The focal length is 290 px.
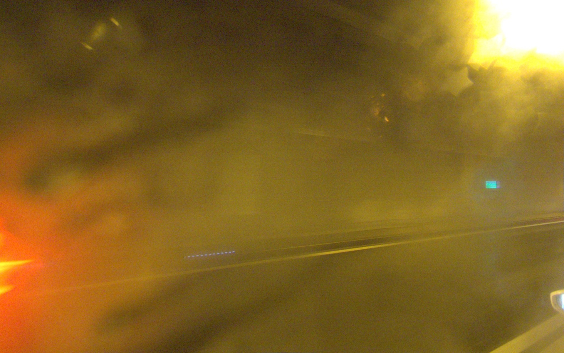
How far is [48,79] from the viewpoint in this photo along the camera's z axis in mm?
4908

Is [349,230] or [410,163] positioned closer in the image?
[349,230]

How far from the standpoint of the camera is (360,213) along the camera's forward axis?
8.55 metres

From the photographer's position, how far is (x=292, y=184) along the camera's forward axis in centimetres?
747

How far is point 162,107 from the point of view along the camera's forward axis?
5.85 meters

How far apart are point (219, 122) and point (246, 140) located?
0.75m

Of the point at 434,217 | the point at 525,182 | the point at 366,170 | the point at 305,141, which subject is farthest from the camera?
the point at 525,182

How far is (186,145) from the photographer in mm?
6145

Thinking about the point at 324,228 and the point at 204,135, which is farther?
the point at 324,228

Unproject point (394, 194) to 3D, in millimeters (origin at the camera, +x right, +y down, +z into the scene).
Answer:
(3604, 488, 9460)

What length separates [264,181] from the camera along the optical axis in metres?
7.09

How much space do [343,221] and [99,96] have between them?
6364 mm

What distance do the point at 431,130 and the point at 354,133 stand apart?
284 centimetres

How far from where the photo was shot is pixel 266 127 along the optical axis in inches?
279

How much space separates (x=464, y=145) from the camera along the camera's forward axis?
11.6 metres

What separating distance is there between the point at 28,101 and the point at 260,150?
4.34 meters

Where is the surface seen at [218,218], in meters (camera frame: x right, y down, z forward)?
(-1.44, 0.84, 6.40)

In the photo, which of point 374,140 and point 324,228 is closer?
point 324,228

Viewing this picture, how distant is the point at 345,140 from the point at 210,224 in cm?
441

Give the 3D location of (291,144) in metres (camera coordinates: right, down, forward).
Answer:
(0.19, -0.85, 7.52)

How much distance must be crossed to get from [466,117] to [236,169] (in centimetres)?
965

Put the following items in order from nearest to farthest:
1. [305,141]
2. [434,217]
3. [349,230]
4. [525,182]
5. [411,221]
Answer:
[305,141], [349,230], [411,221], [434,217], [525,182]

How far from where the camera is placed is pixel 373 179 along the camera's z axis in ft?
29.6
